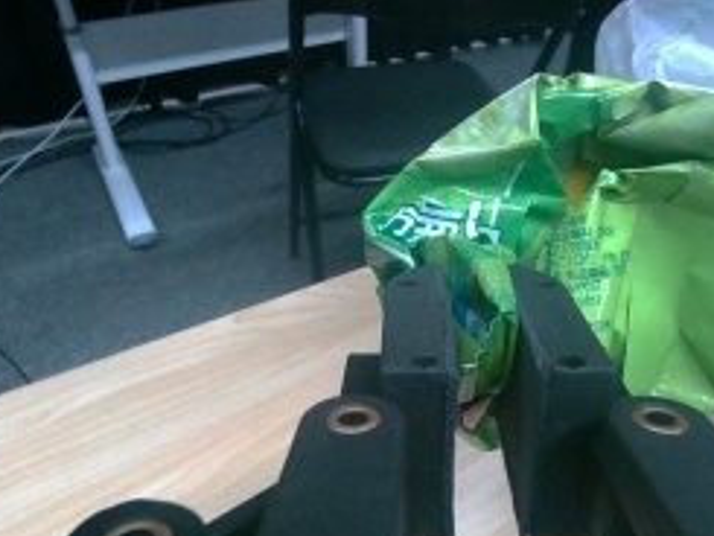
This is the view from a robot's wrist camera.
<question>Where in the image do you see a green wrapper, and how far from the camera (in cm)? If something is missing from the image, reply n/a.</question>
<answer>(668, 243), 12 cm</answer>
